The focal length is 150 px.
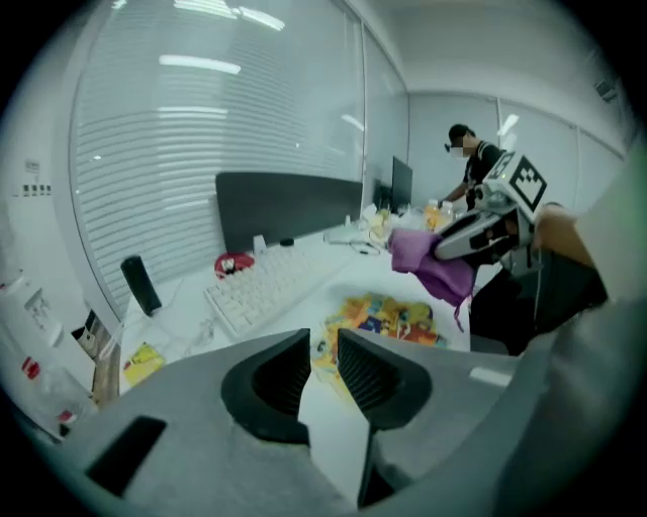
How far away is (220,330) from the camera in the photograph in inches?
8.06

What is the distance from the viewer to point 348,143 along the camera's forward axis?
28.58 inches

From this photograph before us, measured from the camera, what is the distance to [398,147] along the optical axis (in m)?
1.33

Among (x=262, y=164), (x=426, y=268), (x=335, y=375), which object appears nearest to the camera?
(x=335, y=375)

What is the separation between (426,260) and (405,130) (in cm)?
210.9

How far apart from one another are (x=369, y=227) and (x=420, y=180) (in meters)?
1.56

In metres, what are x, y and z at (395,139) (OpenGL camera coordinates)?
(0.708, 1.168, -1.217)

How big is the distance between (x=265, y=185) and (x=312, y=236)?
0.932 feet

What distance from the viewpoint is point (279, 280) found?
11.39 inches

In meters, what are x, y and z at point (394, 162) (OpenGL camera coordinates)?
(0.479, 0.650, -0.891)

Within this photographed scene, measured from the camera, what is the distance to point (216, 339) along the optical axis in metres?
0.19

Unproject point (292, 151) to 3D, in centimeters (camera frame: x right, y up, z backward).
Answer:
(-12.1, 39.9, -50.6)

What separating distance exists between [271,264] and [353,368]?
0.29 m

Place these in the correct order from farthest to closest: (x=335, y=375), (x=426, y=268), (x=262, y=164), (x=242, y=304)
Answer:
(x=262, y=164) > (x=242, y=304) > (x=426, y=268) > (x=335, y=375)

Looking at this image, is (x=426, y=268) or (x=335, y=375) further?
(x=426, y=268)

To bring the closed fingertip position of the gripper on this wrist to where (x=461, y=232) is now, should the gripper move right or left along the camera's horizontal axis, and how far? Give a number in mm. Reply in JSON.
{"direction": "right", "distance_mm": 169}

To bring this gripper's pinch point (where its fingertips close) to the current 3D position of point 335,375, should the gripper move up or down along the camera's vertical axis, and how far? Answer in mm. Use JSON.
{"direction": "down", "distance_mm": 94}

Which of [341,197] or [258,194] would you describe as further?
[341,197]

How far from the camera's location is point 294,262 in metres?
0.35

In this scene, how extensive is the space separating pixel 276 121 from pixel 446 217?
72.4 cm

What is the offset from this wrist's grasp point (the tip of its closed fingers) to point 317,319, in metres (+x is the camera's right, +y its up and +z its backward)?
(-0.019, -0.053, -0.137)

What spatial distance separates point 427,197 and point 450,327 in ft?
6.65

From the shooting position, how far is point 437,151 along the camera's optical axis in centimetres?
138.9

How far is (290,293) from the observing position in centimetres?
27.0

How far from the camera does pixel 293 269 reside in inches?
12.99

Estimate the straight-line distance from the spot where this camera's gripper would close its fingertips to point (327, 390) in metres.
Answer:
0.11

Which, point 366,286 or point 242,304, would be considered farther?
point 366,286
